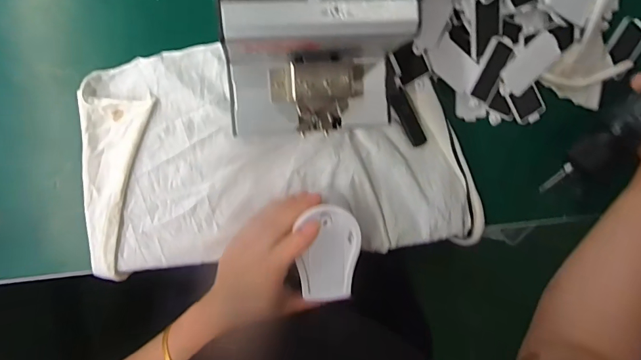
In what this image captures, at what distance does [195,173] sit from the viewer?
1.249 feet

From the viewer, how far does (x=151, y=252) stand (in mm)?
381

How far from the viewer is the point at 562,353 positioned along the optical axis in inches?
14.75

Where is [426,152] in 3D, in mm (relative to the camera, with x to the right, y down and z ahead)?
(109, -29, 413)

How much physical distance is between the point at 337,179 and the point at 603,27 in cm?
32.6

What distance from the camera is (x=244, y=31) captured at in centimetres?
24.1

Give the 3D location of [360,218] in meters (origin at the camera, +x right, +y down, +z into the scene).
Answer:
(0.041, 0.039, 0.411)

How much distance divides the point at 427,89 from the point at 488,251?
1.781 feet

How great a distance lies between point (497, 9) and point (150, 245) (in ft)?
1.299

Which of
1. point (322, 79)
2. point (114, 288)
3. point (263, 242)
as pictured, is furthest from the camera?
point (114, 288)

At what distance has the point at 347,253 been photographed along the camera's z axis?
36.5 centimetres

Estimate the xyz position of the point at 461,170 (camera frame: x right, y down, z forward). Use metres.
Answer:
(0.143, -0.010, 0.412)

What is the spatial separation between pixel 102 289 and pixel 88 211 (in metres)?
0.773

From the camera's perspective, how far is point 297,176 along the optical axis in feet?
1.291

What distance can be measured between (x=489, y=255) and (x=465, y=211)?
1.513 feet

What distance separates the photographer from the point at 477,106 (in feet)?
1.337

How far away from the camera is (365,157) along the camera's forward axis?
0.406 meters

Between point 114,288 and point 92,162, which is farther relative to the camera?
point 114,288

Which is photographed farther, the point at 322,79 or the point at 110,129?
the point at 110,129

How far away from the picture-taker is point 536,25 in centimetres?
40.1

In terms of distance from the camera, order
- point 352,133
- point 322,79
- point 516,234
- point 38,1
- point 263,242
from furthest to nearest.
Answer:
point 516,234 → point 38,1 → point 352,133 → point 263,242 → point 322,79

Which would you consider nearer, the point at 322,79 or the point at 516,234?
the point at 322,79

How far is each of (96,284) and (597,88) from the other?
1.079 metres
